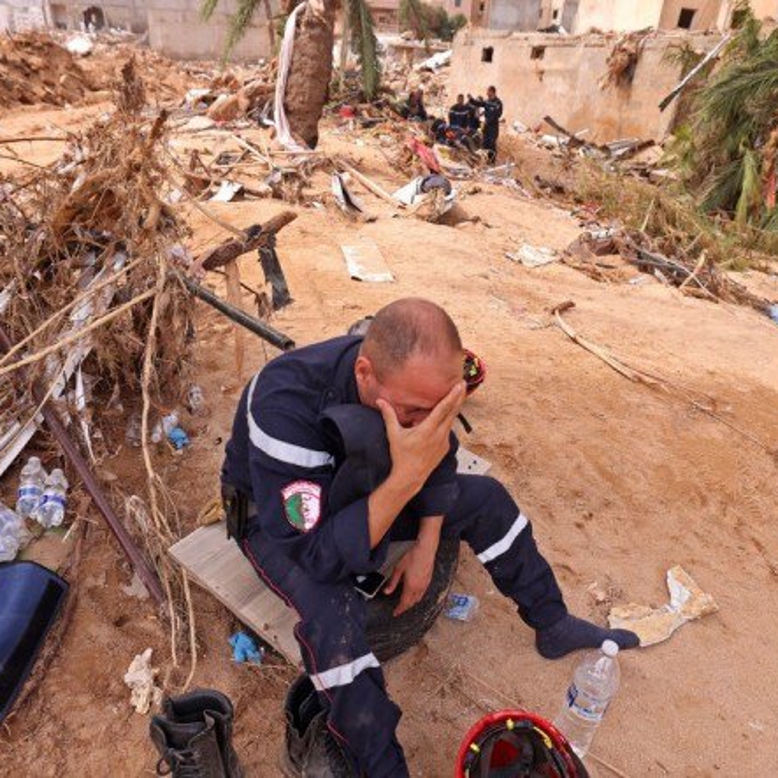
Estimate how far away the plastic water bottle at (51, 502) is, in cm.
277.9
